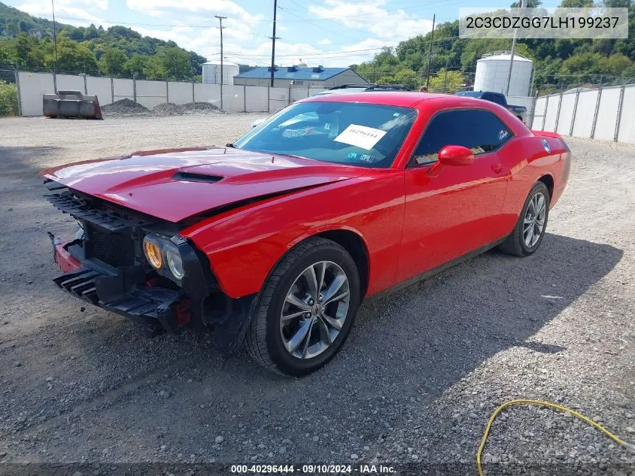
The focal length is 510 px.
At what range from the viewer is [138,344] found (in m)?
3.28

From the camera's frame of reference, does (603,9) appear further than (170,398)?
Yes

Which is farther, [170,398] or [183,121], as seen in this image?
[183,121]

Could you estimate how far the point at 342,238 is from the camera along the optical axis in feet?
10.4

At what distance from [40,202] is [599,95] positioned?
24.8 m

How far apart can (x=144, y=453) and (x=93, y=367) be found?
34.4 inches

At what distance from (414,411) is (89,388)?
5.92 feet

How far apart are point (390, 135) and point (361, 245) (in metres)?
0.92

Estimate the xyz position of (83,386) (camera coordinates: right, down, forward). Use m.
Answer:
(-1.31, 0.83, 2.83)

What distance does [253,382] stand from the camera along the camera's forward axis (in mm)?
2955

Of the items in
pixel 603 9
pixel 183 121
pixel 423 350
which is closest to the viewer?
pixel 423 350

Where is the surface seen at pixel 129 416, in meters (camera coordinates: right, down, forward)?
(-0.97, 0.93, 2.61)

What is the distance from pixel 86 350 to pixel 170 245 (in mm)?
1208

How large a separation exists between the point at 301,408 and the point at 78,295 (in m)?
1.40

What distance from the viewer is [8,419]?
255 cm

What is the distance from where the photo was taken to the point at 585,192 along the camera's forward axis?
9183mm

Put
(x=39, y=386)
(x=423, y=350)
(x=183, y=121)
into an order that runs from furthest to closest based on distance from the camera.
1. (x=183, y=121)
2. (x=423, y=350)
3. (x=39, y=386)

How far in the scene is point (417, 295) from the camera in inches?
169

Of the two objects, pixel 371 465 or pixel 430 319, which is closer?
pixel 371 465

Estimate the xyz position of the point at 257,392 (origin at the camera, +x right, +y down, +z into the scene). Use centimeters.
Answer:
(-34, 88, 286)

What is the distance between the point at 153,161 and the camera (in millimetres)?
3423

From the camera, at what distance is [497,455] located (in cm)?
245

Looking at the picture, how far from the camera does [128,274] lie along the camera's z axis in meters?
2.73
